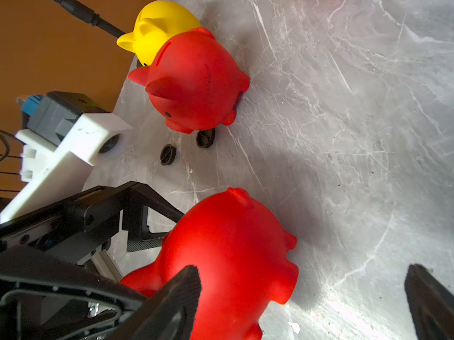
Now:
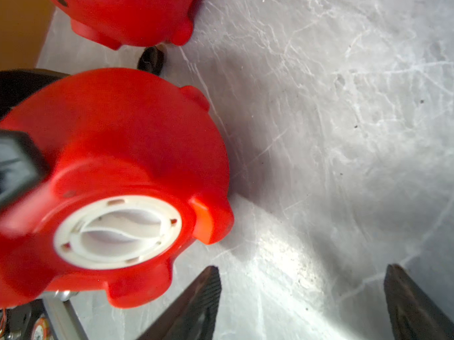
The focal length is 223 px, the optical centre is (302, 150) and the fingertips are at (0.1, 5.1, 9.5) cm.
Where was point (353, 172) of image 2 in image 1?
[338, 211]
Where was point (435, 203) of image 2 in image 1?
[380, 229]
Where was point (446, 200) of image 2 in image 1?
[385, 227]
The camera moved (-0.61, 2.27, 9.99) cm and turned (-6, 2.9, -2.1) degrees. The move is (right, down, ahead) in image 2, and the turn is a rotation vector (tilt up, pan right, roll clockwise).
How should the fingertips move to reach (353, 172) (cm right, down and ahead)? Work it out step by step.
Match in image 1: (338, 211)
Lens distortion: small
Corrected for the turn = (338, 211) rotated by (6, -2.9, 2.1) degrees = (324, 187)
Shift in x = 324 - 353 = -29 px
Pixels from centre = 324 - 302 = 22 px
Depth = (focal length * move right - pixels from centre * move ahead) / shift = (223 * (-0.61) - 22 * 9.99) / (-29) = (-136.03 - 219.78) / (-29) = -355.81 / (-29) = 12.3 cm
Right of the camera = (x - centre x) * depth / focal length = (353 - 302) * 12.3 / 223 = 2.8 cm
Down from the camera = (y - centre y) * depth / focal length = (172 - 150) * 12.3 / 223 = 1.2 cm
From the fingertips = (right, down, depth) - fingertips = (2.8, 1.2, 12.3) - (0.1, 5.1, 9.5) = (2.7, -3.9, 2.8) cm
Is that point where the fingertips would close? no
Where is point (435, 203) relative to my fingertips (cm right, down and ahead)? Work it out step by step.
Match in image 1: (380, 229)
Lens distortion: small
Corrected for the turn = (380, 229) rotated by (6, -2.9, 2.1) degrees = (363, 205)
Shift in x = 363 - 435 = -72 px
Pixels from centre = 363 - 302 = 61 px
Depth = (focal length * move right - pixels from centre * move ahead) / shift = (223 * (-0.61) - 61 * 9.99) / (-72) = (-136.03 - 609.39) / (-72) = -745.42 / (-72) = 10.4 cm
Right of the camera ≈ 6.3 cm
Down from the camera ≈ 2.3 cm
From the fingertips = (right, down, depth) - fingertips = (6.3, 2.3, 10.4) - (0.1, 5.1, 9.5) = (6.2, -2.8, 0.9) cm
Is that point where the fingertips would close? no
